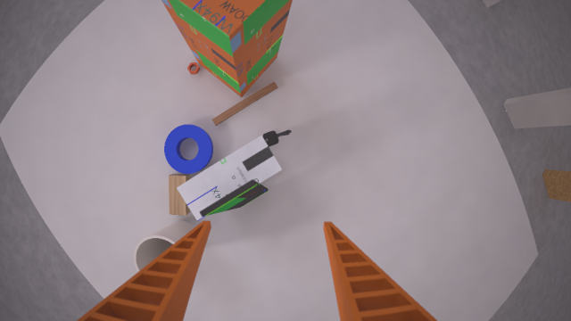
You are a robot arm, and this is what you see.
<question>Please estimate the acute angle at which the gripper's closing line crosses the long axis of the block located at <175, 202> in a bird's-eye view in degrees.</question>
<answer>Around 88°.</answer>
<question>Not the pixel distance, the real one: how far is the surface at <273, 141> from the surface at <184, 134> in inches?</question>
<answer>Around 5.0 in.</answer>
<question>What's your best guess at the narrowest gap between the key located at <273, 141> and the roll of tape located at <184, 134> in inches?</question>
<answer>Around 2.8 in.</answer>
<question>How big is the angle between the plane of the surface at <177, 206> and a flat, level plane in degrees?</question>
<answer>Around 0°.</answer>
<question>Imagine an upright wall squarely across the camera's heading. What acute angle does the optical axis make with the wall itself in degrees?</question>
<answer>Around 7°.</answer>
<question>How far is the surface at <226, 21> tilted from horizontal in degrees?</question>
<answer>Around 0°.</answer>
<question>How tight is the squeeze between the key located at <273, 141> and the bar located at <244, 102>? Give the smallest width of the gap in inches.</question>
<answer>Around 1.8 in.</answer>
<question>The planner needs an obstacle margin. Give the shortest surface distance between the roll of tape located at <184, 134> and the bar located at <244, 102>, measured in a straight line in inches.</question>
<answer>Around 0.6 in.</answer>
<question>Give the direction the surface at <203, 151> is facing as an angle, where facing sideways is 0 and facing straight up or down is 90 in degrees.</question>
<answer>Around 90°.</answer>
